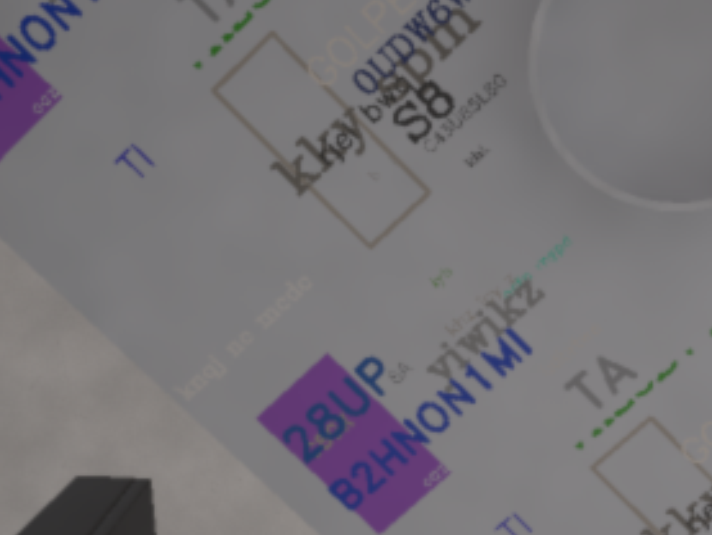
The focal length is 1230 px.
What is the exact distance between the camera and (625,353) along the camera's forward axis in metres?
0.451

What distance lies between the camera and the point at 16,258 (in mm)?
482

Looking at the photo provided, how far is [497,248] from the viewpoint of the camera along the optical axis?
44.7 cm

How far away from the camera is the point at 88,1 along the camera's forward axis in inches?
17.58

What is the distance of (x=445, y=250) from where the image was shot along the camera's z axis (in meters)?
0.451

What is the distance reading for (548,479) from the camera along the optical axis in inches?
18.55

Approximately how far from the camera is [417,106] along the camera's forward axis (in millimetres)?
437
